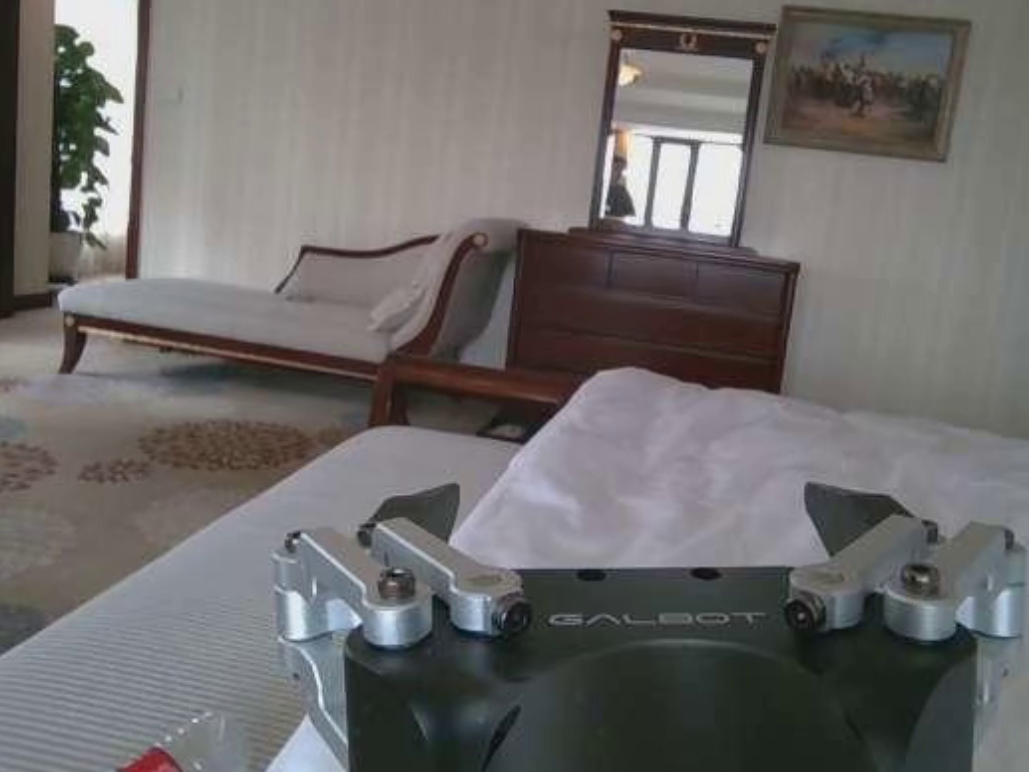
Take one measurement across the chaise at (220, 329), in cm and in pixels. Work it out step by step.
Real size ≈ 190.2 cm
Opposite edges: (64, 353), (496, 287)
Size in pixels = √((496 - 64)² + (353 - 287)²) = 437 px
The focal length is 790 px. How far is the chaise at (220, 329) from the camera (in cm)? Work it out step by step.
Distance from the camera = focal length × real size / size in pixels = 790 × 190.2 / 437 = 343.8 cm
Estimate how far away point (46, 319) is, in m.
4.313
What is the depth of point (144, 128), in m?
3.977
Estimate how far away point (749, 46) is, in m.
3.477
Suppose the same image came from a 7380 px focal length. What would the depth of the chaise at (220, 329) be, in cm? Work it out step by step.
Distance from the camera = focal length × real size / size in pixels = 7380 × 190.2 / 437 = 3212.1 cm
